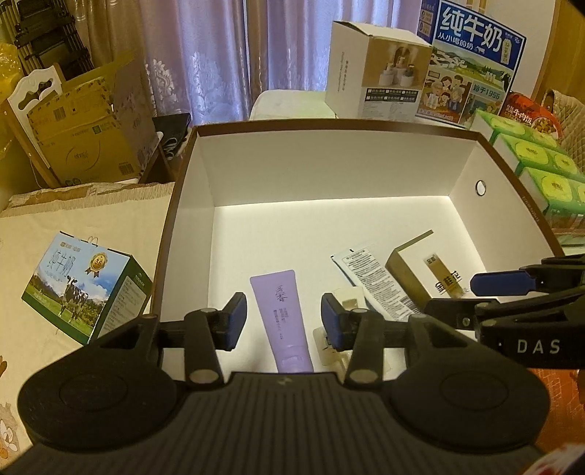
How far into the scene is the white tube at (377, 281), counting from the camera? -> ~273 mm
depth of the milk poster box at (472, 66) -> ~380 mm
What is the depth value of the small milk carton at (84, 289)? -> ~421 mm
